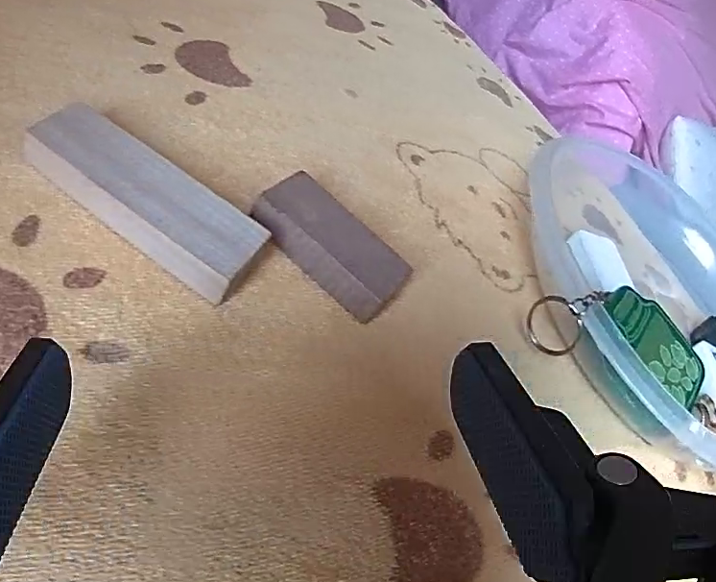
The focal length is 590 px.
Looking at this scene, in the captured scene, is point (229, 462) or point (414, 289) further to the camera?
point (414, 289)

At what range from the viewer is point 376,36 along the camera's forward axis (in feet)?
1.26

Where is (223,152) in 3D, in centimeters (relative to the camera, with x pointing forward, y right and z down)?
(23.8, -5.6, -5.8)

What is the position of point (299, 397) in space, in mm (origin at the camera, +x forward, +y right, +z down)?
(184, -17, 34)

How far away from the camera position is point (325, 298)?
214 mm

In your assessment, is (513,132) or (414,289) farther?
(513,132)

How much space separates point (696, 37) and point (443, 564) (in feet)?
5.27

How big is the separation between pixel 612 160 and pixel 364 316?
0.792 ft

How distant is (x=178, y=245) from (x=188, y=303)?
0.02 metres

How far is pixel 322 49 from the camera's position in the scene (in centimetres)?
33.8

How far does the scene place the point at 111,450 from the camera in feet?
0.47

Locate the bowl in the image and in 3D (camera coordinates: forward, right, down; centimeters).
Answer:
(573, 198), at (36.1, 14.0, -5.4)

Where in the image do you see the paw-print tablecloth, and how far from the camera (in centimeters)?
(238,15), 32.0 centimeters

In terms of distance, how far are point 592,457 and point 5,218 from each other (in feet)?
0.58

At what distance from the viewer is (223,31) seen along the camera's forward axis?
300 mm

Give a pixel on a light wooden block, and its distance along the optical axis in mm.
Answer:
(147, 200), 182 mm

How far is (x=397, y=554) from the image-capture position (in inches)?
6.49

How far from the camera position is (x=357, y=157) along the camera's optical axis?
27.9 cm

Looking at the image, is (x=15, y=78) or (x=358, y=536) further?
(x=15, y=78)

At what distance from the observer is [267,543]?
0.492ft

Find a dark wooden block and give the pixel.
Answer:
(334, 245)
